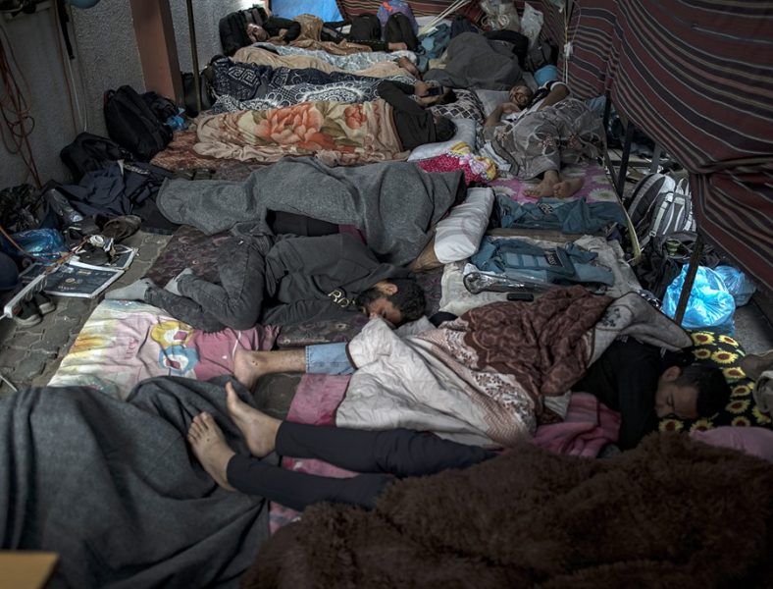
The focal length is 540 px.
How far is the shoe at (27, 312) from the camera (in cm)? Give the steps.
Opposite edges: (14, 321), (38, 307)
Physical span parallel to the image plane: about 12.7 cm
Span in pixels = sqrt((38 - 14)^2 + (321 - 307)^2) = 28 px
Distance = focal length * physical span / span in pixels = 540 * 12.7 / 28 = 244.9 cm
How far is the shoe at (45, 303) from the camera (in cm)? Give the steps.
Opposite edges: (40, 292), (50, 312)
Physical span parallel to the image plane: about 10.9 cm
Span in pixels = sqrt((50 - 40)^2 + (312 - 292)^2) = 22 px
Distance = focal length * physical span / span in pixels = 540 * 10.9 / 22 = 267.5 cm
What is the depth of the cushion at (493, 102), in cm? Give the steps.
Opposite edges: (475, 93), (509, 93)
Physical span parallel to the image plane: about 31.1 cm
Span in pixels = 509 - 475 = 34 px
Distance = focal length * physical span / span in pixels = 540 * 31.1 / 34 = 493.9 cm
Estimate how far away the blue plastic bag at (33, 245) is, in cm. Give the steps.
Opposite edges: (0, 247), (67, 247)
Physical span parallel to the image plane: about 36.9 cm
Span in pixels = 67 - 0 = 67 px
Distance = focal length * physical span / span in pixels = 540 * 36.9 / 67 = 297.4 cm
